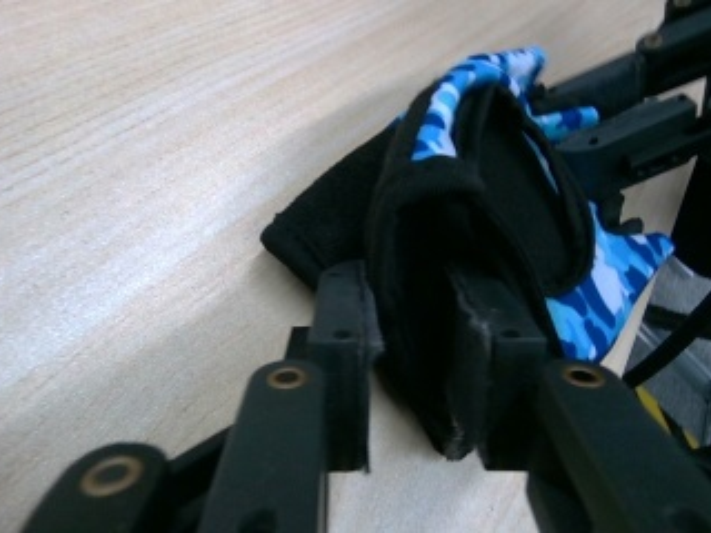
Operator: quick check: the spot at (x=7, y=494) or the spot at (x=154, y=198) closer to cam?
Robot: the spot at (x=7, y=494)
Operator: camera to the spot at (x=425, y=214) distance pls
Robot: 8.8 centimetres
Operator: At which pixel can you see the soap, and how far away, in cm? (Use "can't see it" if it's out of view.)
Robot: can't see it
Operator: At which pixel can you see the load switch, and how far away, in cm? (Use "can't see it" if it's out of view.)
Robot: can't see it
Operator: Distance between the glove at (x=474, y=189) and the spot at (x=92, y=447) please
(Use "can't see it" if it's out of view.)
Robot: 7.9 centimetres
